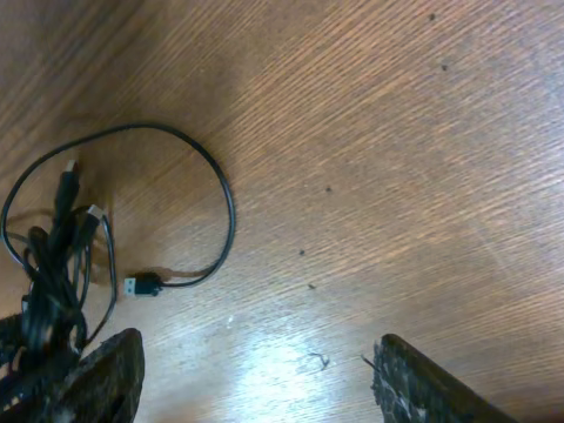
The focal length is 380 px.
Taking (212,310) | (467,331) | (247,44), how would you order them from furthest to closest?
(212,310), (467,331), (247,44)

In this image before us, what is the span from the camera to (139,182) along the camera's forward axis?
243 mm

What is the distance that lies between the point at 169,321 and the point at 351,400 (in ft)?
0.46

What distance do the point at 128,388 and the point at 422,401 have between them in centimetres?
6.1

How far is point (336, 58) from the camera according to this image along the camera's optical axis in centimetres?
17.8

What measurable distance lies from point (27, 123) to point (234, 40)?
17.0 cm

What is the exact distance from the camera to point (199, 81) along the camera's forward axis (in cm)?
20.3

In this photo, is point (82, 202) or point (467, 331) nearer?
point (467, 331)

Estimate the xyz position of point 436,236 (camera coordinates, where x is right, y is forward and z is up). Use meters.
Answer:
(0.077, 0.195, -0.013)

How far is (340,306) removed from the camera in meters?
0.23

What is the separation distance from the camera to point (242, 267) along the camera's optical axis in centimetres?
24.2

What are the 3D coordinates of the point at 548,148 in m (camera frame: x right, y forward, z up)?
(0.112, 0.165, 0.027)

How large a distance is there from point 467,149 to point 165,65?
16.0cm

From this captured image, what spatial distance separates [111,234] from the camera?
269mm

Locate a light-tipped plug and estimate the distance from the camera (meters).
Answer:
(69, 170), 0.255 meters

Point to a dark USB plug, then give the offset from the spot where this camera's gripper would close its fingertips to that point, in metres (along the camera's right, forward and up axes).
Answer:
(142, 284), offset (-0.096, 0.177, -0.019)

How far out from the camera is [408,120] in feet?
0.58

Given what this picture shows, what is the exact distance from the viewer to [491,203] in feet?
0.59

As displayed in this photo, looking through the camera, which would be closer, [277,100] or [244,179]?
[277,100]
